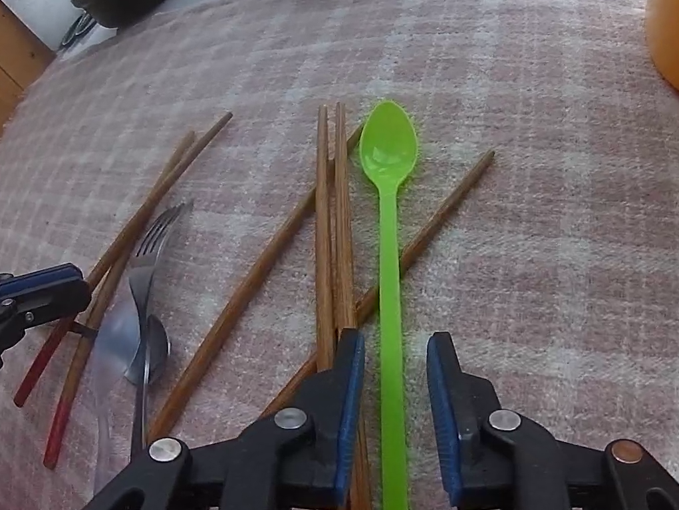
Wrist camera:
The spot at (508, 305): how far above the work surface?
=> 0.0 cm
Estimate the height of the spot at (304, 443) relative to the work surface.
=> 6.0 cm
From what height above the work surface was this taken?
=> 13.6 cm
